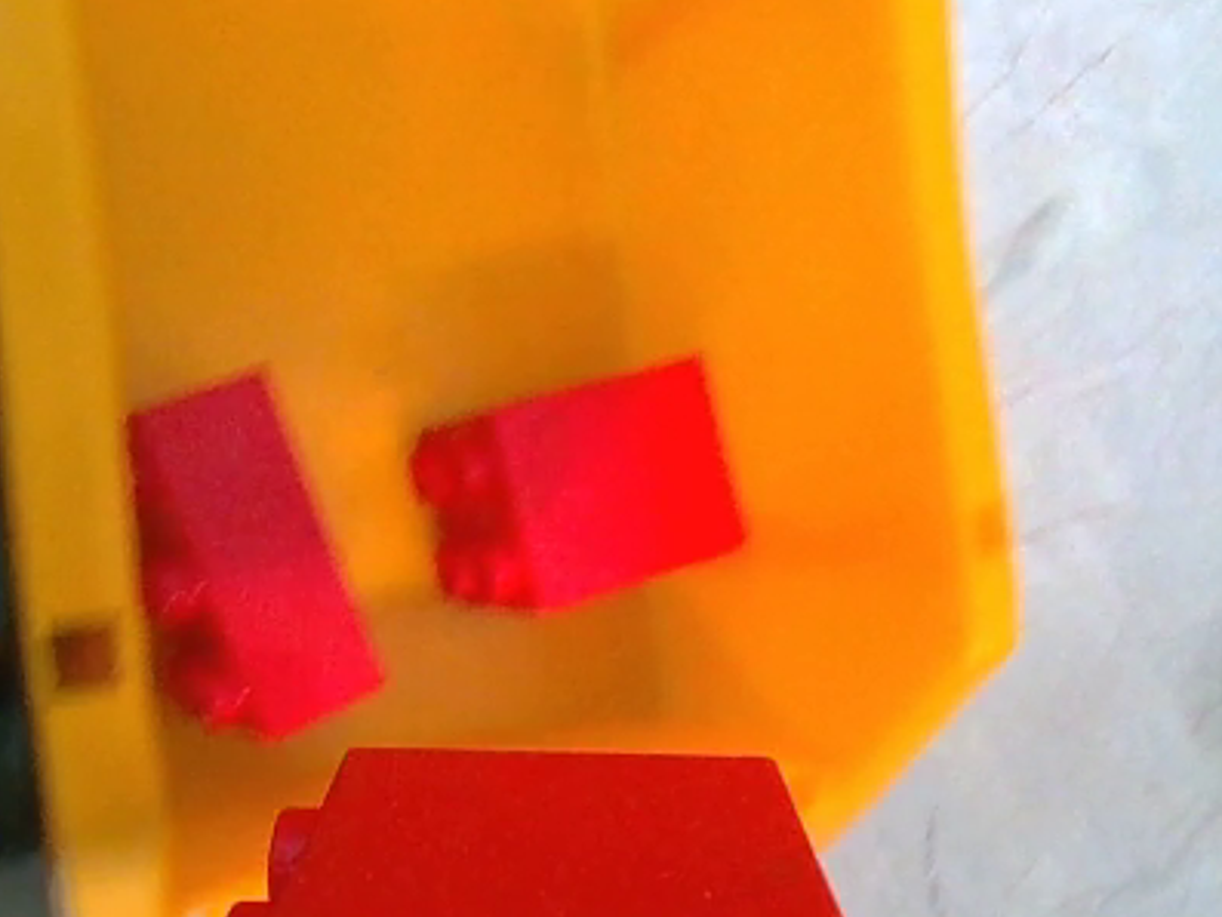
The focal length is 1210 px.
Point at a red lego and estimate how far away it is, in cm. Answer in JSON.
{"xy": [577, 493], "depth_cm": 18.4}
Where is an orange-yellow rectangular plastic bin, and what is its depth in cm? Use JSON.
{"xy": [432, 124], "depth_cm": 20.6}
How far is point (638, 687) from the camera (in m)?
0.224
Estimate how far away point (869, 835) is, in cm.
24.8
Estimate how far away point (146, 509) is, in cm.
15.8
